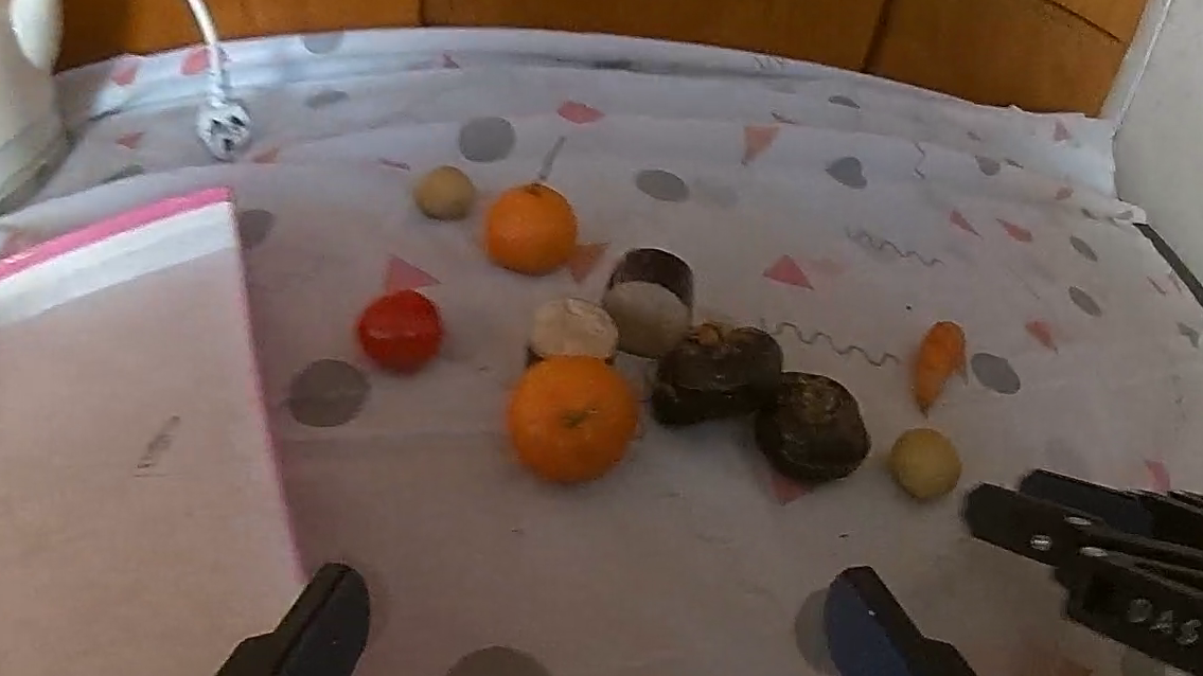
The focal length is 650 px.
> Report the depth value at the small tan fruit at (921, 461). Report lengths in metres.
0.214 metres
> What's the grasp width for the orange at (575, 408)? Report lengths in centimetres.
3.9 centimetres
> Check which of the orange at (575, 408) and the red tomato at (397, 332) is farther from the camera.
The red tomato
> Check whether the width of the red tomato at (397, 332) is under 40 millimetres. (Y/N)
Y
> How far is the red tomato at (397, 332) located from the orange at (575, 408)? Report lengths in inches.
2.9 inches
